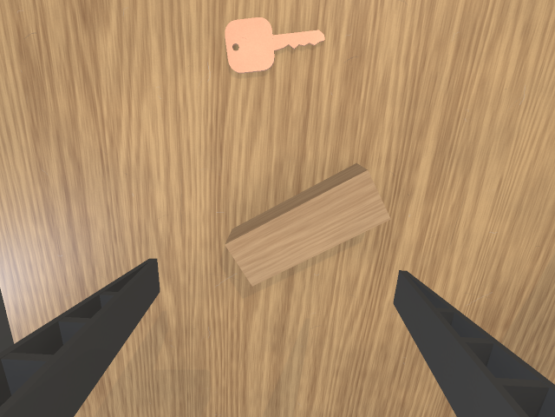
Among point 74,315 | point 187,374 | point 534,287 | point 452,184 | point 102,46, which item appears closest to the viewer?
point 74,315

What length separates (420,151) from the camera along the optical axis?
0.624 feet

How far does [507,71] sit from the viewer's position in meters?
0.175

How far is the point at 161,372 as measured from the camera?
0.251 metres

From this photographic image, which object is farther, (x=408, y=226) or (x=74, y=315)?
(x=408, y=226)

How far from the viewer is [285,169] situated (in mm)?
196

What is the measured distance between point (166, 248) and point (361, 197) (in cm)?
14.4

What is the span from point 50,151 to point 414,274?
272 millimetres

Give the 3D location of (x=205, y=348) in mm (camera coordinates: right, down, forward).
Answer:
(-60, 117, 242)

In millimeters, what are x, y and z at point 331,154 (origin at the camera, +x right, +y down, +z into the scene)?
(36, -36, 192)

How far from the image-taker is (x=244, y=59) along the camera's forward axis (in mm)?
173

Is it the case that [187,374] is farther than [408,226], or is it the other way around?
[187,374]

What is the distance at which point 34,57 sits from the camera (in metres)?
0.179

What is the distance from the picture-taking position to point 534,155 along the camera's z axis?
189 millimetres

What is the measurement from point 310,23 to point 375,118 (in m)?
0.068

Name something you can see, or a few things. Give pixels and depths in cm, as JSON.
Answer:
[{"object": "key", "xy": [260, 43], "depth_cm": 17.1}, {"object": "block", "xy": [307, 224], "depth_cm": 17.8}]

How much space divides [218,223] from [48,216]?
0.125 meters

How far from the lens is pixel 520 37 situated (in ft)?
0.556
